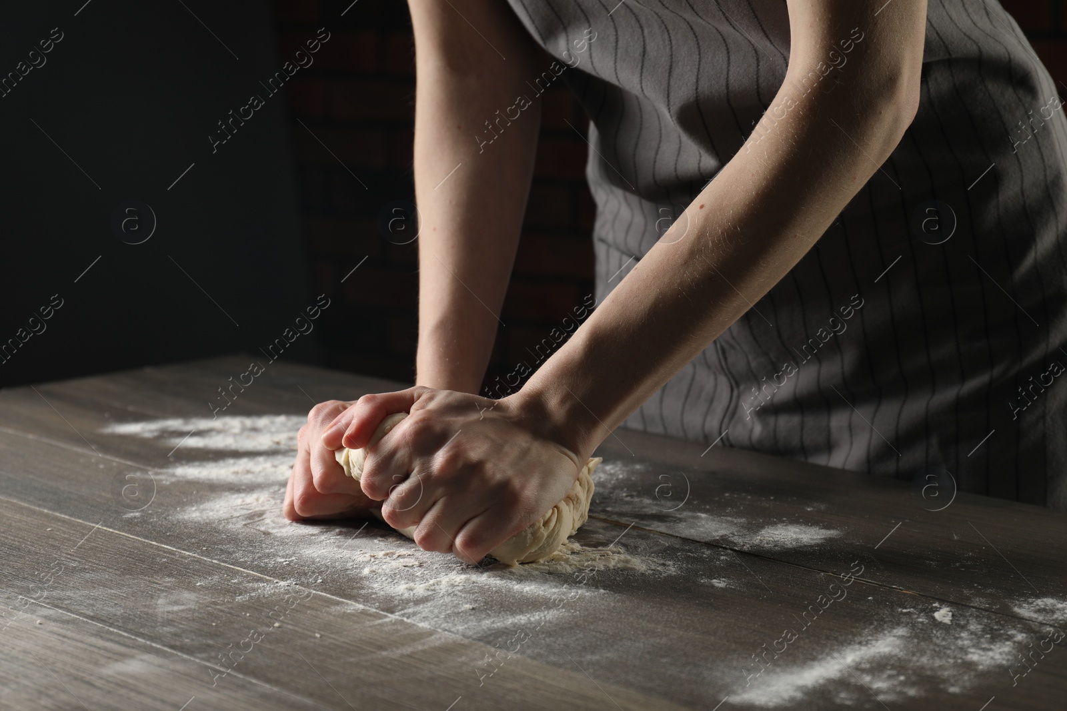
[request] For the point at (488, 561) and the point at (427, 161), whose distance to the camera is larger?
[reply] the point at (427, 161)
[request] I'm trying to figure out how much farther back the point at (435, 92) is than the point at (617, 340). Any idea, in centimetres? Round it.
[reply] ~30cm
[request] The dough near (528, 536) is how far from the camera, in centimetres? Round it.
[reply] ~103cm
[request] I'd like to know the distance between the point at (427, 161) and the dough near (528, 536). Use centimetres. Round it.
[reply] ~44cm
